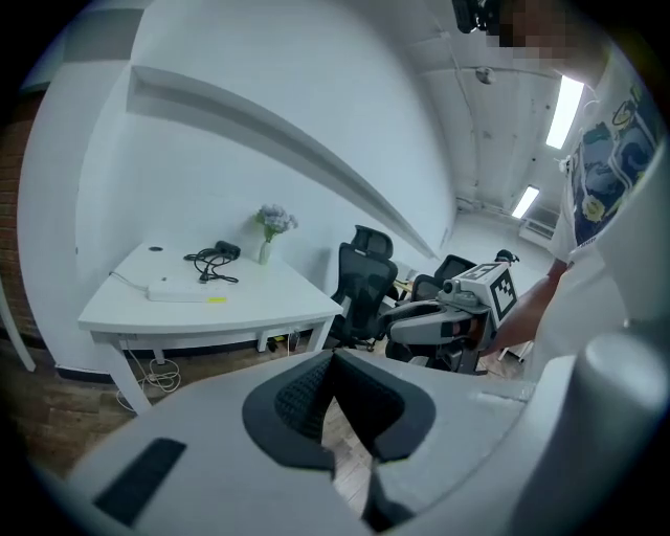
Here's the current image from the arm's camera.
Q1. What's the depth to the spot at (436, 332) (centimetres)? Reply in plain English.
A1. Looking through the camera, the spot at (436, 332) is about 16.1 cm away.

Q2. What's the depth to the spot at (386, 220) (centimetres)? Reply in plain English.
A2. Looking through the camera, the spot at (386, 220) is about 177.8 cm away.

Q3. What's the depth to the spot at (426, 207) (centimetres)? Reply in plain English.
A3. Looking through the camera, the spot at (426, 207) is about 216.1 cm away.

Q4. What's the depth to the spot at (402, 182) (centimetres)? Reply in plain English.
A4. Looking through the camera, the spot at (402, 182) is about 150.9 cm away.

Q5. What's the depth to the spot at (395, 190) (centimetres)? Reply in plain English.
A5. Looking through the camera, the spot at (395, 190) is about 145.7 cm away.

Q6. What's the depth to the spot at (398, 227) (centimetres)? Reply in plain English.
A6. Looking through the camera, the spot at (398, 227) is about 202.6 cm away.

